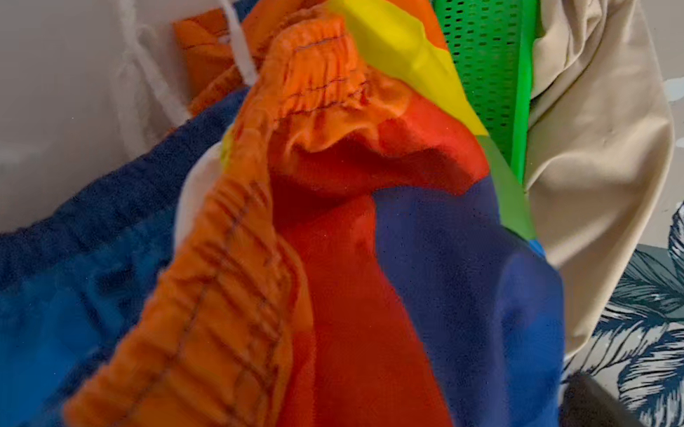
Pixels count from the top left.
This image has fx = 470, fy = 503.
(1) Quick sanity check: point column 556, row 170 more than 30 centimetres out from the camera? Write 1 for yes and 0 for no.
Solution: 1
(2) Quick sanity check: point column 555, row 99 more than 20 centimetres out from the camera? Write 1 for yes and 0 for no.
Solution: 1
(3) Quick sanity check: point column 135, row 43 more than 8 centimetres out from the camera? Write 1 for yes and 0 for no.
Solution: 1
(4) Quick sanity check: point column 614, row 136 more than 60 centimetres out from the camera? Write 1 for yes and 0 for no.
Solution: 0
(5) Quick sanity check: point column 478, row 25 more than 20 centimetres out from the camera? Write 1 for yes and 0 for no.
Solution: 1
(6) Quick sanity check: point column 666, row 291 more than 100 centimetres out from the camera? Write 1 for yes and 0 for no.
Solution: 0
